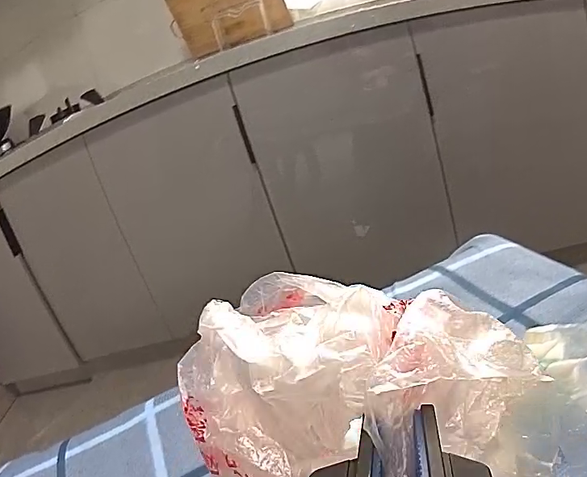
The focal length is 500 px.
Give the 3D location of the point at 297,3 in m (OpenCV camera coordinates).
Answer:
(-0.016, -0.783, 1.541)

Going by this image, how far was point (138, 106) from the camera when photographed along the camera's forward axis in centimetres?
117.4

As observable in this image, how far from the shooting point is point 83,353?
1524 millimetres

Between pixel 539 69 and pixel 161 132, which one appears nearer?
pixel 539 69

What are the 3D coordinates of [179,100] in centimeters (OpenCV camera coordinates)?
(-28.2, -33.3, 115.8)

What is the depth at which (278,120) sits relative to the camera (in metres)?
1.152

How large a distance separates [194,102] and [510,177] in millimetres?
784

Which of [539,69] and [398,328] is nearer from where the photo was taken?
[398,328]

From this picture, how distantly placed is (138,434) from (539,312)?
36.1 cm

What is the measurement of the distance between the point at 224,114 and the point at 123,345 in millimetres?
788

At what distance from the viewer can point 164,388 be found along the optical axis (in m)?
1.395

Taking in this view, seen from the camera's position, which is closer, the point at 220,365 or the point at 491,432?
the point at 491,432

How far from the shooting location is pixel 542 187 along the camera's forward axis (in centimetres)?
112.8

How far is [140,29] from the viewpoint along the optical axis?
1.631 metres

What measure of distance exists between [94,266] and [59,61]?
0.897 meters

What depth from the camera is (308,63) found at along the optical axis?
1.088m

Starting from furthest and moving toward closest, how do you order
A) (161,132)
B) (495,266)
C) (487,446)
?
1. (161,132)
2. (495,266)
3. (487,446)

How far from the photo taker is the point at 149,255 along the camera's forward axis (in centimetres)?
134.3

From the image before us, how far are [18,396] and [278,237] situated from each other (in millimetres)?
1289

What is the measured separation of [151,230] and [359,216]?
553mm

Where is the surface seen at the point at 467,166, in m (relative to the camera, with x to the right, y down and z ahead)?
(0.408, -0.179, 1.137)

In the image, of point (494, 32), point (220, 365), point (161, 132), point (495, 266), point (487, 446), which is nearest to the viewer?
point (487, 446)

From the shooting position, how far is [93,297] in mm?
1423
